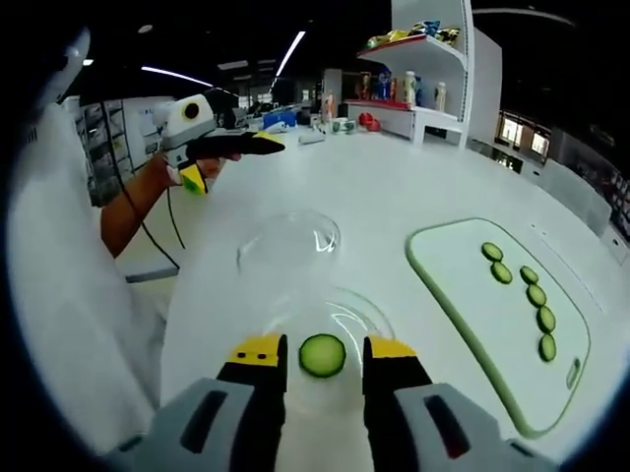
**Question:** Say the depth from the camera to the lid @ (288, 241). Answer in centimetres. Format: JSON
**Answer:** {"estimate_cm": 23}

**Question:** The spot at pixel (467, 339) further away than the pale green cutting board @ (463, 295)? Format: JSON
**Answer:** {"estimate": false}

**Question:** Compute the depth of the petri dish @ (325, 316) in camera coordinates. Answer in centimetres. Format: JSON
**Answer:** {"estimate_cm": 16}

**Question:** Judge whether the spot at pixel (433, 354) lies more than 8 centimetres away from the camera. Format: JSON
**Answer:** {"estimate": true}

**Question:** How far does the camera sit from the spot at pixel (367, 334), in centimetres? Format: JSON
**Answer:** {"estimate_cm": 14}

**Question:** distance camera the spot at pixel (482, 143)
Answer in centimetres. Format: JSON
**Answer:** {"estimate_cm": 192}

